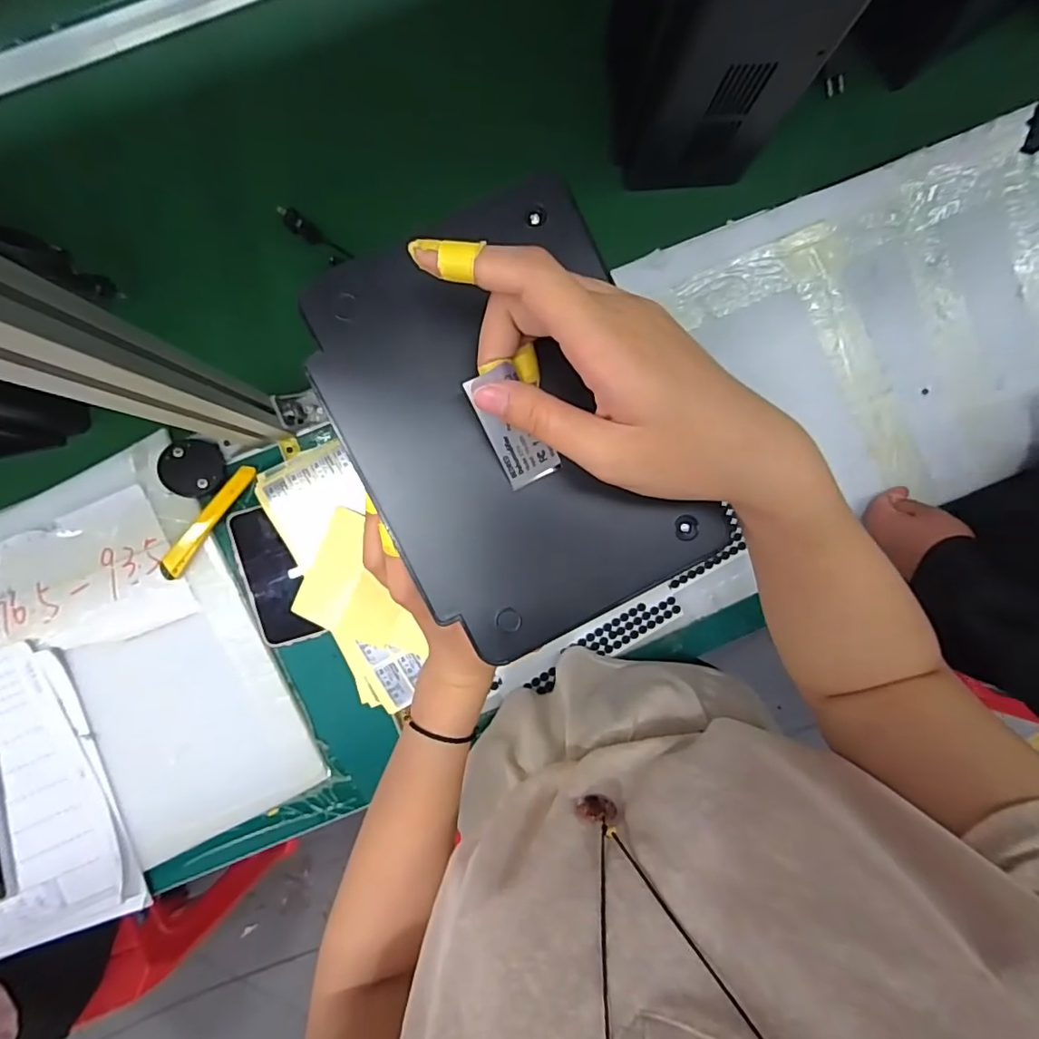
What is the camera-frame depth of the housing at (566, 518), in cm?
25.2
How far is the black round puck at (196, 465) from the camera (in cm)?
57.4
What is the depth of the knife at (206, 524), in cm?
57.6
